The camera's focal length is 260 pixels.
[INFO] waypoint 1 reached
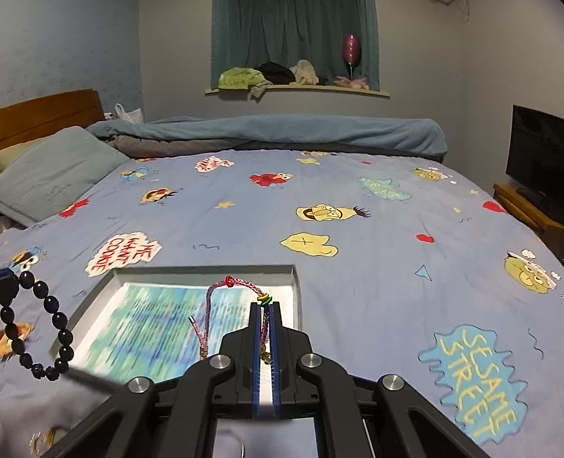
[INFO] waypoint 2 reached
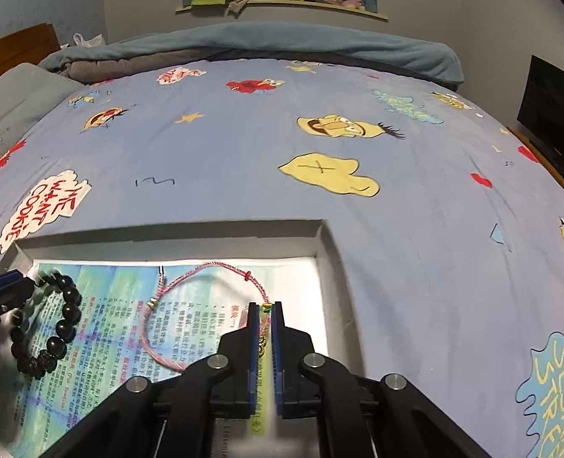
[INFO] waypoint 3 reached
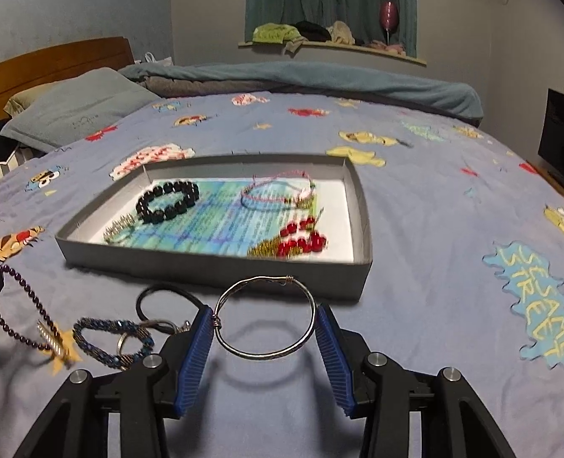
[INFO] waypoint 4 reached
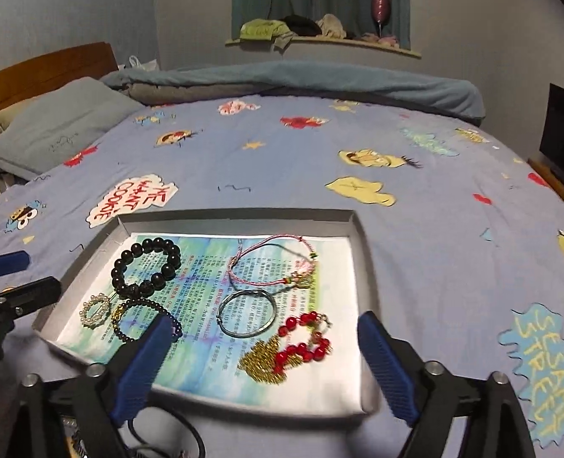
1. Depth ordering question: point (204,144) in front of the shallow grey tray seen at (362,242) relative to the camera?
No.
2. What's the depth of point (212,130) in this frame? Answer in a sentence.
The estimated depth of point (212,130) from the camera is 63.0 cm.
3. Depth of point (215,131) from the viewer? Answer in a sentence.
The estimated depth of point (215,131) from the camera is 61.7 cm.
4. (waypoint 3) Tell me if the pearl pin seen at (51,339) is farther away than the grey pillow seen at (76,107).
No.
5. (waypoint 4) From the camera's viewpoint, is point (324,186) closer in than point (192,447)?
No.
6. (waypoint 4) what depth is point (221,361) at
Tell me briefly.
Point (221,361) sits 16.9 cm from the camera.
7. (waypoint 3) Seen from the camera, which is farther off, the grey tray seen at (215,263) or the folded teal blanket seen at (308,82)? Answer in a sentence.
Of the grey tray seen at (215,263) and the folded teal blanket seen at (308,82), the one farther from the camera is the folded teal blanket.
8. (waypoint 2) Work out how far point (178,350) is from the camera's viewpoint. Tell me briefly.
The distance between the lens and point (178,350) is 13.0 cm.
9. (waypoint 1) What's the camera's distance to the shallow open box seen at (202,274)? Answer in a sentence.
The distance between the lens and the shallow open box seen at (202,274) is 34.5 cm.
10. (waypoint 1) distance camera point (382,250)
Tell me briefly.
Point (382,250) sits 42.0 cm from the camera.
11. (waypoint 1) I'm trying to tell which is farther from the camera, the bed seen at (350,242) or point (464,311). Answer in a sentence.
Given the bed seen at (350,242) and point (464,311), the farther one from the lens is the bed seen at (350,242).
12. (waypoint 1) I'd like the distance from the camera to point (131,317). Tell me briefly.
Point (131,317) lies at roughly 29.8 cm from the camera.
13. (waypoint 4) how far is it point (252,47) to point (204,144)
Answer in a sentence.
Taking depth into account, point (252,47) and point (204,144) are 179.0 cm apart.
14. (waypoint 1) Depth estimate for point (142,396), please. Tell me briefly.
Point (142,396) has a depth from the camera of 5.5 cm.
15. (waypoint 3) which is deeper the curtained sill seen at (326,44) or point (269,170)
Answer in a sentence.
Of the curtained sill seen at (326,44) and point (269,170), the more remote from the camera is the curtained sill seen at (326,44).
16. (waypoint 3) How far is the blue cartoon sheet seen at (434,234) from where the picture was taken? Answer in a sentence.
The photo places the blue cartoon sheet seen at (434,234) at a depth of 23.0 cm.
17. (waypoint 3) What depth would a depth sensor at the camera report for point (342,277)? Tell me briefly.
The camera sees point (342,277) at a depth of 15.7 cm.
